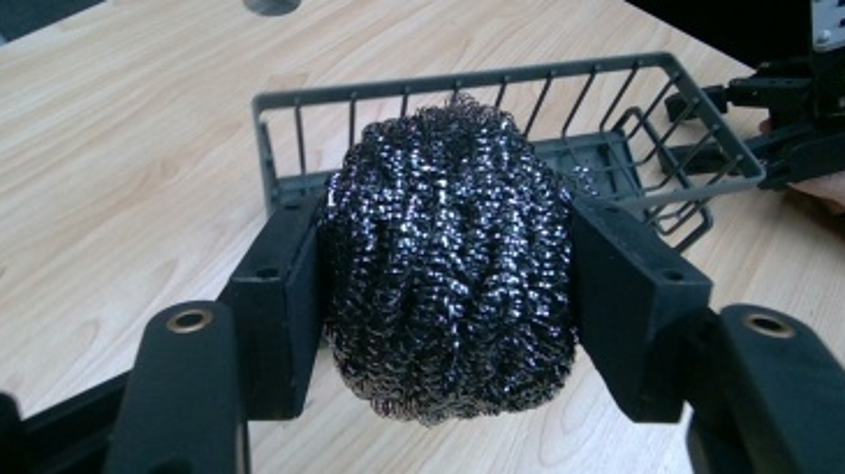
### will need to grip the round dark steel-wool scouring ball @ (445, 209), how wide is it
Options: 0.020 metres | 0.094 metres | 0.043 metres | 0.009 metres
0.043 metres

